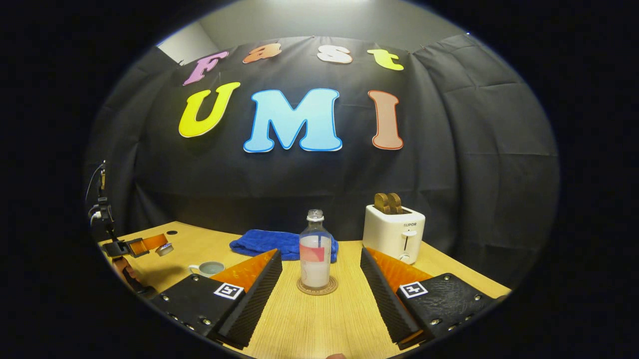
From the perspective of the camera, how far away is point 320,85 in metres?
0.542

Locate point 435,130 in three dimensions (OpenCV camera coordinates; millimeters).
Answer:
(539, -284, 562)

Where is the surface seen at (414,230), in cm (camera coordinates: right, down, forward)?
(22.0, 12.4, 31.2)

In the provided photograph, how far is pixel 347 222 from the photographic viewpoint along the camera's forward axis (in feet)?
1.862

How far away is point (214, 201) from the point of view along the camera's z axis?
518 mm

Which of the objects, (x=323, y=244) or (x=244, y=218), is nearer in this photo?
(x=323, y=244)

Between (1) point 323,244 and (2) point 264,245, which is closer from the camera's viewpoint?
(1) point 323,244

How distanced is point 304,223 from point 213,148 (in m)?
0.486

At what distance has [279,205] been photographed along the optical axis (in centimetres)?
53.9

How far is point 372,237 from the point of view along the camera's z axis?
407 millimetres

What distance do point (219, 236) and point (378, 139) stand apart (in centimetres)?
76.0

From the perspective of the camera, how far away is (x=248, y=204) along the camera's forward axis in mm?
529

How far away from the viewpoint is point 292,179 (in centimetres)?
53.5

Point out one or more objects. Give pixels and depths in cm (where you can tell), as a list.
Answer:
- teapot lid (162, 248)
- coaster (317, 288): 25.9 cm
- toaster (393, 232): 32.1 cm
- worktop (309, 323)
- blue towel (264, 241): 44.4 cm
- water bottle (315, 252)

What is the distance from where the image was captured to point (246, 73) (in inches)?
20.12

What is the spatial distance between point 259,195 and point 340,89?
0.577 metres

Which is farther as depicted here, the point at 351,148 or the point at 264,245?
the point at 351,148

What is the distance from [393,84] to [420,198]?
62.8 cm
